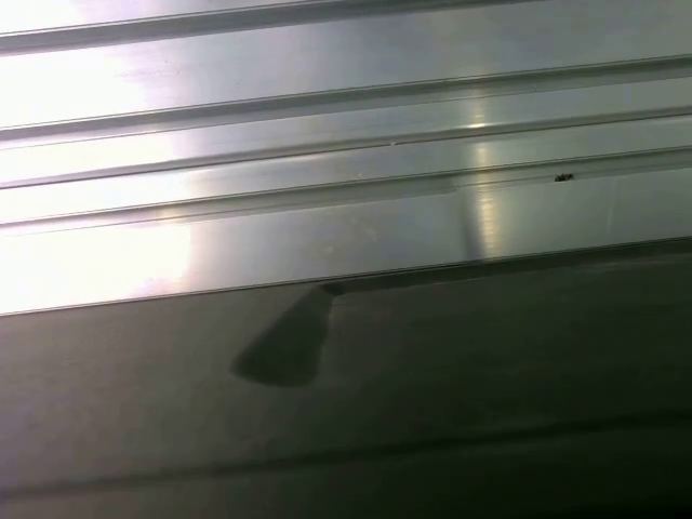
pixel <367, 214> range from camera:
20.8 centimeters
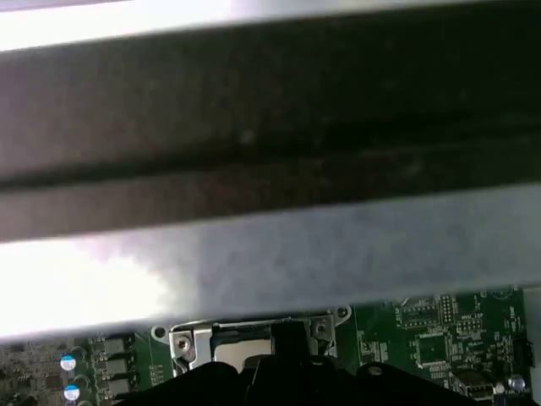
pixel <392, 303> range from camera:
17.2 centimeters
